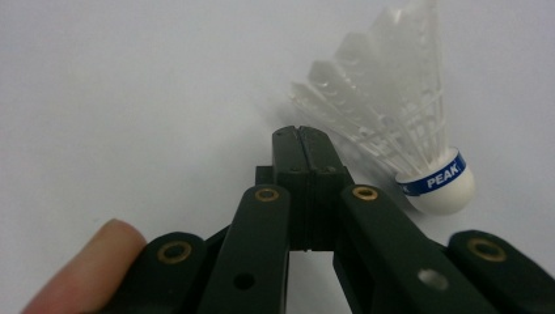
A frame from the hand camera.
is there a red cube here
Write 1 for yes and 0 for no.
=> 0
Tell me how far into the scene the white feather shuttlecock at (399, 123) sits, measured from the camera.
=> about 11.0 centimetres
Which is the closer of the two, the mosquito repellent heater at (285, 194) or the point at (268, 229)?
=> not found
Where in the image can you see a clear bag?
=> no clear bag in view
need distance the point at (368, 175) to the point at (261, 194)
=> about 5.8 centimetres
